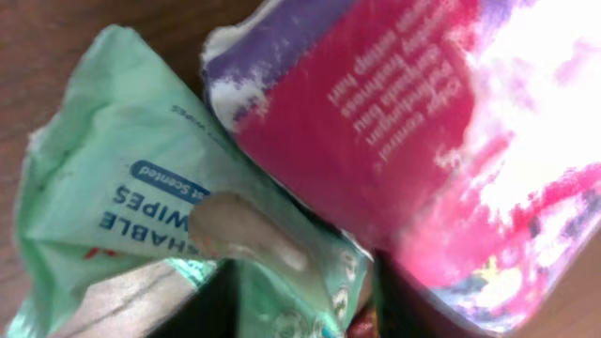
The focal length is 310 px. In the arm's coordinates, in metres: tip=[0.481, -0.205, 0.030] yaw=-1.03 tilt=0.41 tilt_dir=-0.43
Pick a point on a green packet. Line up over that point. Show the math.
Green packet: at (132, 154)
Spot straight below the gripper: (296, 279)
Offset right in the picture ≈ -0.042 m
Offset up in the picture ≈ 0.040 m
Picture right, in the arm's axes = (cos(yaw), sin(yaw)) = (cos(-1.03), sin(-1.03)) = (0.515, -0.857)
Picture up, in the arm's axes = (-sin(yaw), cos(yaw)) = (0.857, 0.515)
Move = offset right × picture right + offset up × picture up = -0.042 × (0.515, -0.857) + 0.040 × (0.857, 0.515) = (0.013, 0.057) m
Goal = tip + move = (0.481, -0.205) + (0.013, 0.057) = (0.494, -0.148) m
Distance to move = √(0.013² + 0.057²) = 0.058 m
Lined up before moving (within 0.02 m)? 0.058 ≥ 0.02, so no
